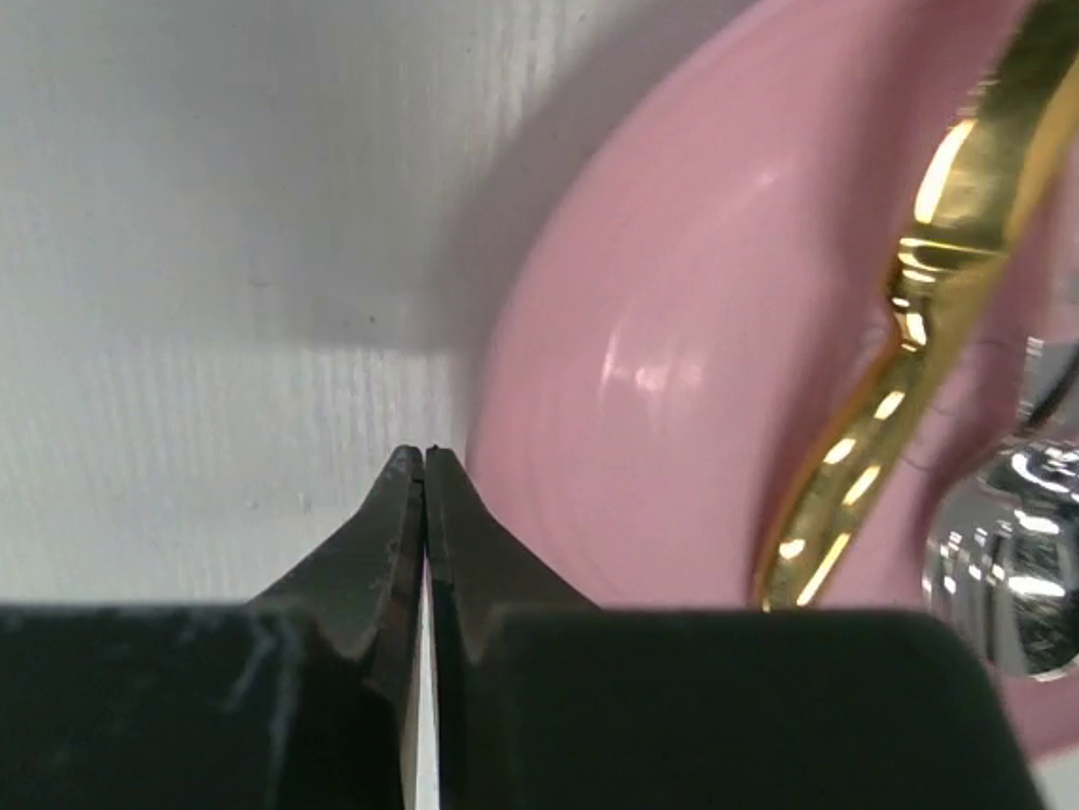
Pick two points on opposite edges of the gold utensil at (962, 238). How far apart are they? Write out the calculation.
True size ≈ 1.8 cm
Endpoints: (912, 209), (1006, 264)
Apparent size = √((1006 − 912)² + (264 − 209)²) = 109 px
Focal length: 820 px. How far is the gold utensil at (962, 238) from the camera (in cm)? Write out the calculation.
Depth = focal length × true size ÷ apparent size = 820 × 1.8 ÷ 109 = 13.5 cm
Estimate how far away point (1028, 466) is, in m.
0.17
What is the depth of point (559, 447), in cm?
17.6
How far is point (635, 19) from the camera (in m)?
0.14
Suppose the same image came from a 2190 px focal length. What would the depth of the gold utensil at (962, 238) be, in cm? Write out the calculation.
Depth = focal length × true size ÷ apparent size = 2190 × 1.8 ÷ 109 = 36.2 cm
